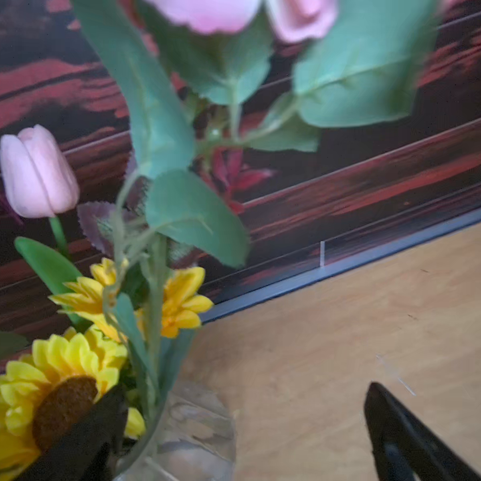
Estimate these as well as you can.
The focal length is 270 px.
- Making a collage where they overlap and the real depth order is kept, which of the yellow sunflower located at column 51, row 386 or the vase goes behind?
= the vase
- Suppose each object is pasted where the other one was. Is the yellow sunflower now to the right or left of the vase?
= right
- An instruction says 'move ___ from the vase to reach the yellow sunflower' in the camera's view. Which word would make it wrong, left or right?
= right
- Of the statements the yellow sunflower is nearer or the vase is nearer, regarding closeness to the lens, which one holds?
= the yellow sunflower is nearer
